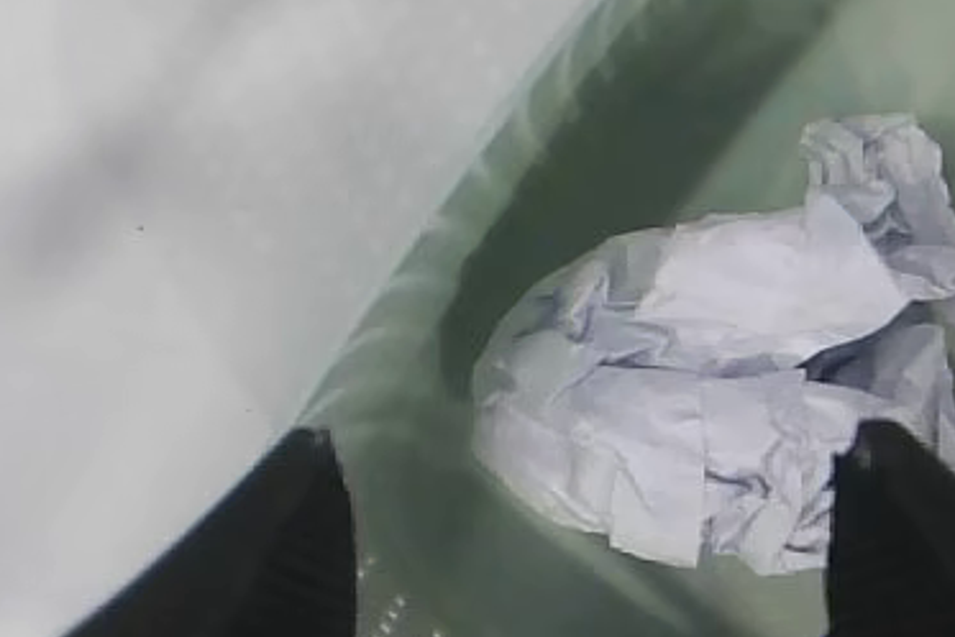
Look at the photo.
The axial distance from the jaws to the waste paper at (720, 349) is 9.3 cm.
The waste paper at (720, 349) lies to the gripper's right.
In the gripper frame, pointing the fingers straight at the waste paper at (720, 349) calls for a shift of 2.5 cm right and 4.4 cm down.
